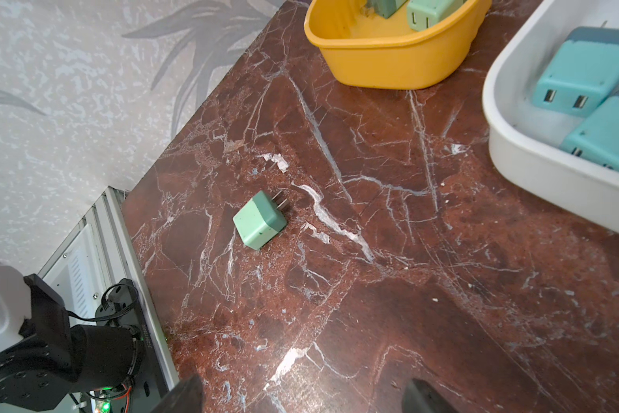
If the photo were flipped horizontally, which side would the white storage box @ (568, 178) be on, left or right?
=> left
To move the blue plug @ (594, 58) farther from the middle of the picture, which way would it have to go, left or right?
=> right
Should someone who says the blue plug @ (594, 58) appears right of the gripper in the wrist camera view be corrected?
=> no
